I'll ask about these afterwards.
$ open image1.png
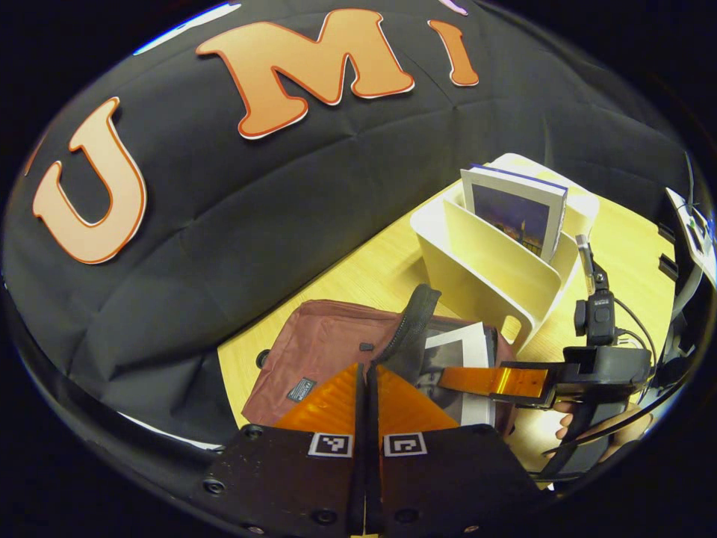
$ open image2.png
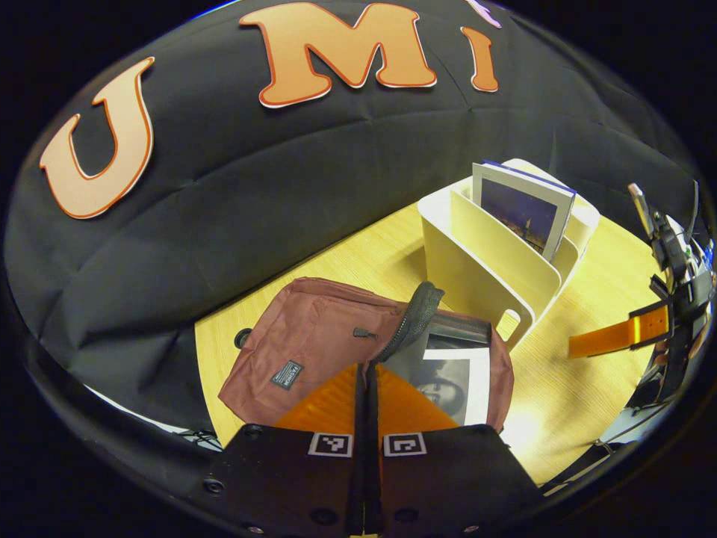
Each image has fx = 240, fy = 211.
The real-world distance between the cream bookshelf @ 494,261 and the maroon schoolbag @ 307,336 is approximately 34cm.
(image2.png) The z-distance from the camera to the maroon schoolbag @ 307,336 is 33cm.
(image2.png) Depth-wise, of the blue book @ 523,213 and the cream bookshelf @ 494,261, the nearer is the blue book.
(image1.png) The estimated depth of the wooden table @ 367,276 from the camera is 56cm.
